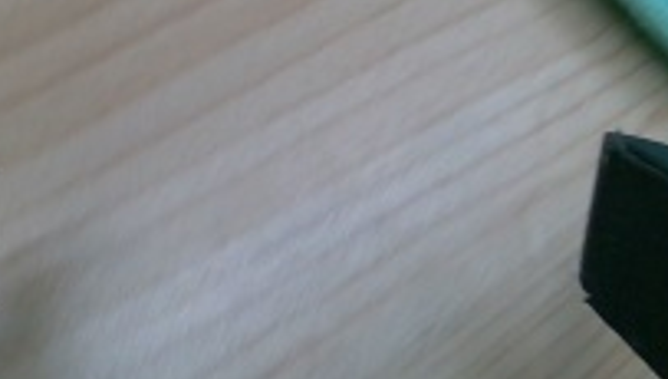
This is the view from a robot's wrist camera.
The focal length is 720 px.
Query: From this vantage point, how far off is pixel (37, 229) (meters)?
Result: 0.114 m.
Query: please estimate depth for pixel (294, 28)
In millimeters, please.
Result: 139 mm.
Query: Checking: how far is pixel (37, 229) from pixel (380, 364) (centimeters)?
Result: 5.9 cm.
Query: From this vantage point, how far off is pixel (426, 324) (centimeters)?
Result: 12.1 cm.
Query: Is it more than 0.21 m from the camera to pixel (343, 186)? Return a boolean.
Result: False
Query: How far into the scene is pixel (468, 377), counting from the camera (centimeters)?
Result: 11.9 cm.
